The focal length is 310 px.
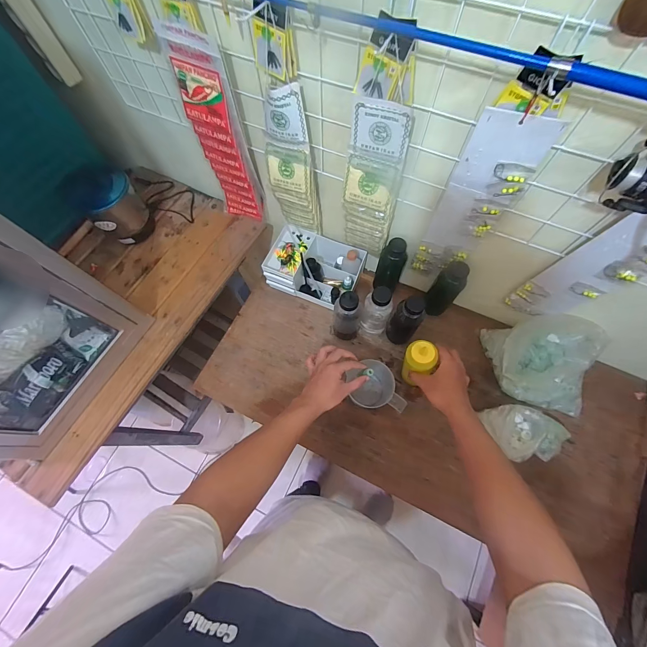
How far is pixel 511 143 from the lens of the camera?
0.409m

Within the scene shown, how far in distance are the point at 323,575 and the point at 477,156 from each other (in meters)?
0.549

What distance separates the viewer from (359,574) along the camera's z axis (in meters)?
0.323

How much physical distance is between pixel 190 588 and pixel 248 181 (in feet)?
2.322

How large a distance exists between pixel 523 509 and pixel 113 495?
158.4 cm

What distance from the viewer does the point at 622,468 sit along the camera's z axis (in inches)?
26.52

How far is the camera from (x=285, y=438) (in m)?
0.493

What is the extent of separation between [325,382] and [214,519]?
0.950ft

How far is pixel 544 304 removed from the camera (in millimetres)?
637

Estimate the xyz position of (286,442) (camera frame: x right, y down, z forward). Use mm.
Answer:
(-60, 190, 492)

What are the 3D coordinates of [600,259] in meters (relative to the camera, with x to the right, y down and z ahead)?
(0.437, -0.101, 0.494)

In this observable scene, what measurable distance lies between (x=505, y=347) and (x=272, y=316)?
0.551 metres

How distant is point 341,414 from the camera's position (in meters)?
0.725

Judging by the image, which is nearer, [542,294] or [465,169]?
[465,169]

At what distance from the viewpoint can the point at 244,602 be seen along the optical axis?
25.3cm

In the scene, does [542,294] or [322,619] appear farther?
[542,294]

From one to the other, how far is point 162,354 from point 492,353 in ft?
2.537

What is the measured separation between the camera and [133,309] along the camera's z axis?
2.199 feet

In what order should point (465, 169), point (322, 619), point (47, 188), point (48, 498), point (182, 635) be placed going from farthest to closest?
point (47, 188) → point (48, 498) → point (465, 169) → point (322, 619) → point (182, 635)

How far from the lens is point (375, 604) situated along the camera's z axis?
28.9 cm

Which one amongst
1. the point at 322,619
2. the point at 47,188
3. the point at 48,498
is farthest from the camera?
the point at 47,188

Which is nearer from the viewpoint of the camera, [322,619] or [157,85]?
[322,619]

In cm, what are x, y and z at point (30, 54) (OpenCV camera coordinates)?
(-57.6, -52.8, 60.6)
